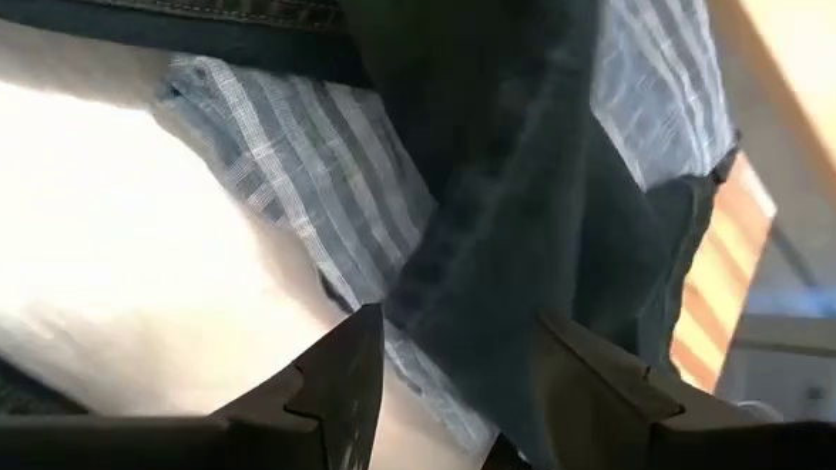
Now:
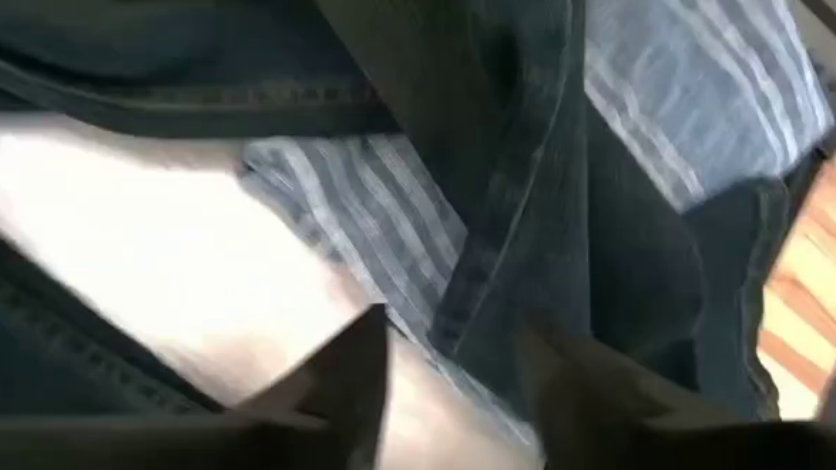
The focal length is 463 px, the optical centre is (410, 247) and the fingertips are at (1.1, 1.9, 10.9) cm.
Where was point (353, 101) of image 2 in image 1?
[311, 26]
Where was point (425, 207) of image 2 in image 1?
[379, 160]
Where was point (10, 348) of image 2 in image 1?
out of view
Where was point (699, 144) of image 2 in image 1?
[642, 139]
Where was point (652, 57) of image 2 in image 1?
[606, 50]
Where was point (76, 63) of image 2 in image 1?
out of view
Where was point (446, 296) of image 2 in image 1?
[414, 257]
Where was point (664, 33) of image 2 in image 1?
[614, 31]
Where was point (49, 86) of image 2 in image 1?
out of view
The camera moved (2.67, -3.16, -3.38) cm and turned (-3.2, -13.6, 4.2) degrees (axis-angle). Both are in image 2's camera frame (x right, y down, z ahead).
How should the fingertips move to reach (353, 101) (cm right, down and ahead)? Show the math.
Match in image 1: (311, 26)
Lens distortion: small
With the camera's turn undone = (311, 26) rotated by (3.2, 13.6, -4.2) degrees = (404, 4)
Parallax in y = 4 - 101 = -97 px
Pixels from centre = 4 - 247 = -243 px
Depth = (focal length · move down - pixels from centre · move ahead) / parallax = (463 · (-3.16) - (-243) · (-3.38)) / (-97) = (-1463.08 - 821.34) / (-97) = -2284.42 / (-97) = 23.6 cm
Right of the camera = (x - centre x) · depth / focal length = (353 - 410) · 23.6 / 463 = -2.9 cm
Down from the camera = (y - centre y) · depth / focal length = (101 - 247) · 23.6 / 463 = -7.4 cm
From the fingertips = (right, down, depth) - fingertips = (-2.9, -7.4, 23.6) - (1.1, 1.9, 10.9) = (-4.0, -9.3, 12.7) cm
Between the fingers? no
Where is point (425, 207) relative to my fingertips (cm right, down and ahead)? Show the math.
Match in image 1: (379, 160)
Lens distortion: small
With the camera's turn undone = (379, 160) rotated by (3.2, 13.6, -4.2) degrees = (482, 130)
Parallax in y = 130 - 207 = -77 px
Pixels from centre = 130 - 247 = -117 px
Depth = (focal length · move down - pixels from centre · move ahead) / parallax = (463 · (-3.16) - (-117) · (-3.38)) / (-77) = (-1463.08 - 395.46) / (-77) = -1858.54 / (-77) = 24.1 cm
Right of the camera = (x - centre x) · depth / focal length = (425 - 410) · 24.1 / 463 = 0.8 cm
Down from the camera = (y - centre y) · depth / focal length = (207 - 247) · 24.1 / 463 = -2.1 cm
From the fingertips = (right, down, depth) - fingertips = (0.8, -2.1, 24.1) - (1.1, 1.9, 10.9) = (-0.3, -4.0, 13.2) cm
Between the fingers? no
